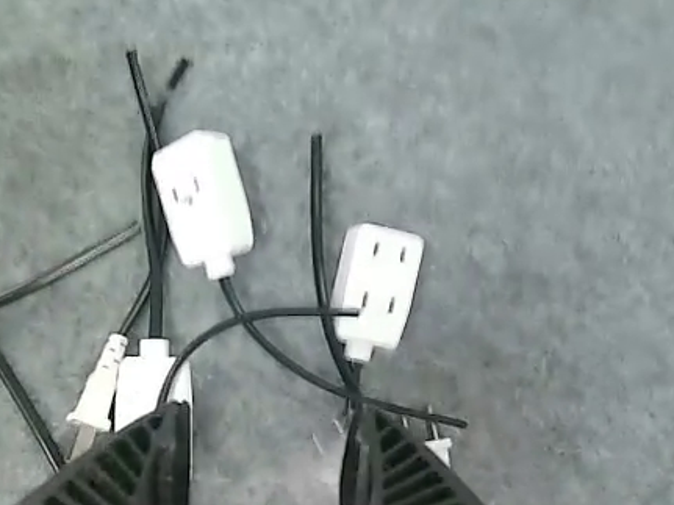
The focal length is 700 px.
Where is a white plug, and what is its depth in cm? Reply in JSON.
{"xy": [197, 177], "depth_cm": 28.1}
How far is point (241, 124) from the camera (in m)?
0.32
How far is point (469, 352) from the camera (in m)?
0.32
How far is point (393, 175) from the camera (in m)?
0.33
